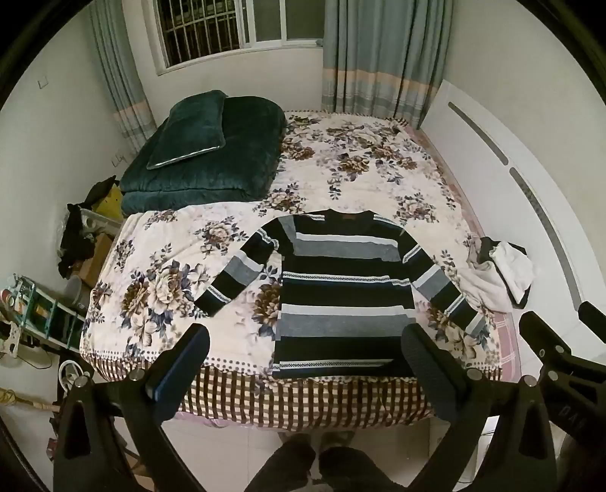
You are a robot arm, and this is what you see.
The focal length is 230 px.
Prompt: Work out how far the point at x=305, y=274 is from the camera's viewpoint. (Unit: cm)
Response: Roughly 75.4 cm.

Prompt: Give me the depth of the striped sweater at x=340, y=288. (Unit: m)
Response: Roughly 0.728 m.

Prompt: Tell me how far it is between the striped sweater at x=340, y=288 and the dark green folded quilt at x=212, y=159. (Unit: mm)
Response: Roughly 742 mm.

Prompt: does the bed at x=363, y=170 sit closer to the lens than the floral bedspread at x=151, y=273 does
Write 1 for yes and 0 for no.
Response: 0

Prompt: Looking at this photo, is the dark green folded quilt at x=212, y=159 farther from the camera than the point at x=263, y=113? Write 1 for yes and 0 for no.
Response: 0

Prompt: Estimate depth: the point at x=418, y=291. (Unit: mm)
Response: Roughly 714 mm.

